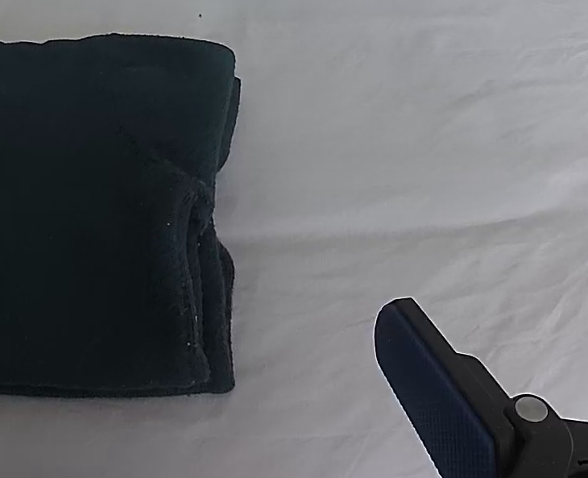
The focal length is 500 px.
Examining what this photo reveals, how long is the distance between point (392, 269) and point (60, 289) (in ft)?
0.57

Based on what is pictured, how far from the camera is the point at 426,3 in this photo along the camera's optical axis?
1.407 feet

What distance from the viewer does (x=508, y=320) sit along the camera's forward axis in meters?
0.26

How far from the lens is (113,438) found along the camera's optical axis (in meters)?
0.21

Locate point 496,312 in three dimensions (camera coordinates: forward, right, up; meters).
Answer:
(0.263, 0.116, -0.044)

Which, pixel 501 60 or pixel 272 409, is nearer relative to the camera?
pixel 272 409

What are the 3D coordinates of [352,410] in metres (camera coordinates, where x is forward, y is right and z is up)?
(0.229, 0.031, -0.082)

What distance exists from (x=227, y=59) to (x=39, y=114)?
0.429 ft

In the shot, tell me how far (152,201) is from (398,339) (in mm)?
169

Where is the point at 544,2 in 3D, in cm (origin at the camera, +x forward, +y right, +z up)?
(45.7, 29.6, 23.8)

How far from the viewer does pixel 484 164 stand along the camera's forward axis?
0.32 metres

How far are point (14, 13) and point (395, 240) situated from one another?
1.282 ft

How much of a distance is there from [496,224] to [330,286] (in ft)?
0.39

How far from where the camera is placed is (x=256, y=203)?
0.941ft

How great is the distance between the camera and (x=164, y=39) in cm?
32.5

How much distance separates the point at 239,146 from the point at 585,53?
369 millimetres

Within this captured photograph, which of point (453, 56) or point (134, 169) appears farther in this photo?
point (453, 56)

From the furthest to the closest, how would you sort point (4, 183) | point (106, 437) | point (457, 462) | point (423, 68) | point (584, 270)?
point (423, 68) → point (584, 270) → point (4, 183) → point (106, 437) → point (457, 462)

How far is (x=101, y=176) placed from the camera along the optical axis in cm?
25.3

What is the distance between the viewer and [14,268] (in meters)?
0.22

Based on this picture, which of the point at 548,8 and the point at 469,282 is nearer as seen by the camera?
the point at 469,282

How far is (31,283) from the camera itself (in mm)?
223

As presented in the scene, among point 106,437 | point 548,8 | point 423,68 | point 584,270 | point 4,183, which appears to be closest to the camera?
point 106,437
